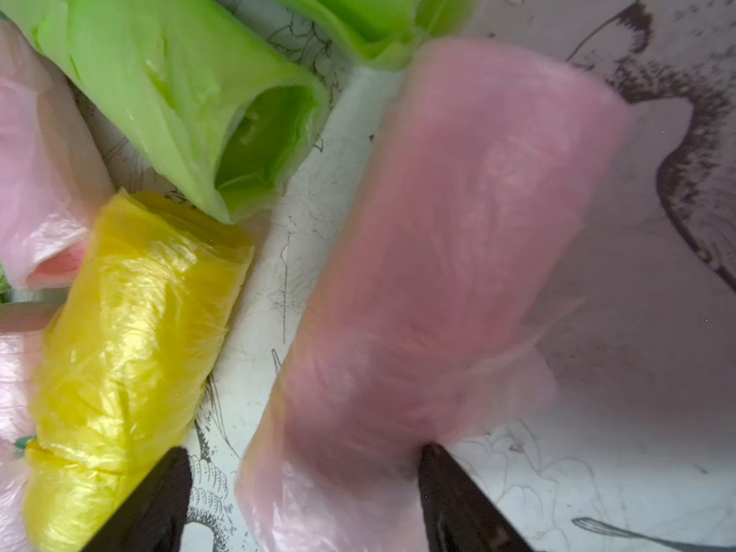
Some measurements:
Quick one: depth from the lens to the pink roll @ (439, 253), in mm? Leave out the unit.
84
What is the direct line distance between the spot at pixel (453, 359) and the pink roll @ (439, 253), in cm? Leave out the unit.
2.4
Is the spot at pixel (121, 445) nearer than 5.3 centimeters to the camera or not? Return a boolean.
false
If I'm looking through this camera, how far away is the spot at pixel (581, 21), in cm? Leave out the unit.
11.1
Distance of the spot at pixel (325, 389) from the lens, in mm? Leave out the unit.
94
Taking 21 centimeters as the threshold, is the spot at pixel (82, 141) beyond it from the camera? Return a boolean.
false
